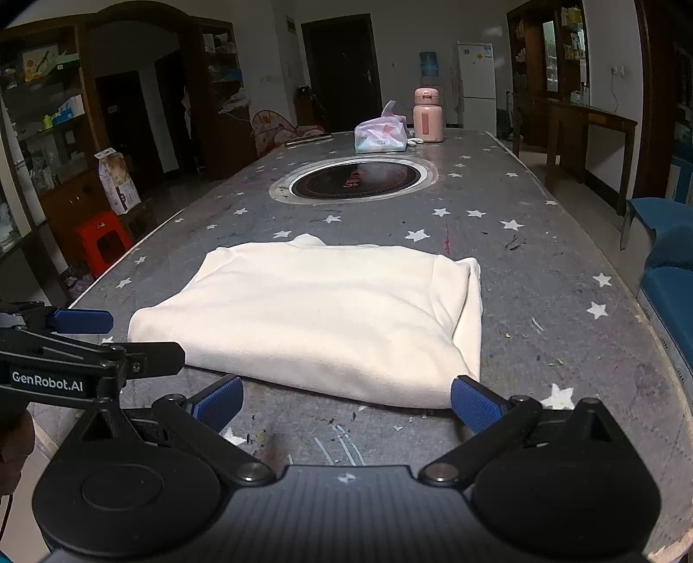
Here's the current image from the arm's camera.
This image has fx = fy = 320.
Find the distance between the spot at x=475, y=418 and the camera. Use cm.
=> The camera is 11.0 cm from the spot at x=475, y=418.
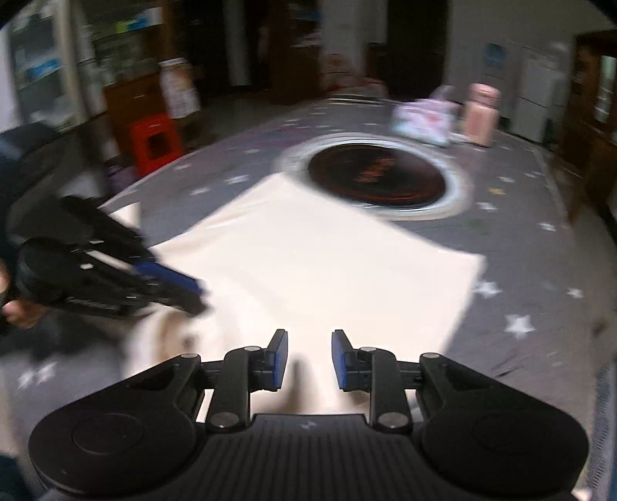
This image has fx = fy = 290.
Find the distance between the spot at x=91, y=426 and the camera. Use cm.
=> The camera is 4.0 cm from the spot at x=91, y=426.
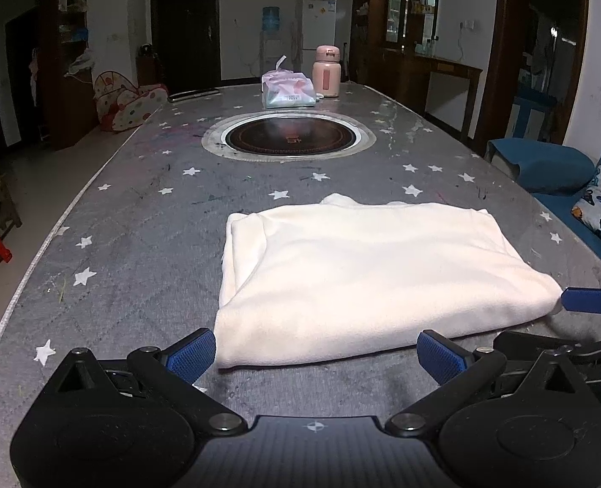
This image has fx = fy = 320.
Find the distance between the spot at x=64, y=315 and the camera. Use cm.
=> The camera is 21.3 cm from the spot at x=64, y=315.
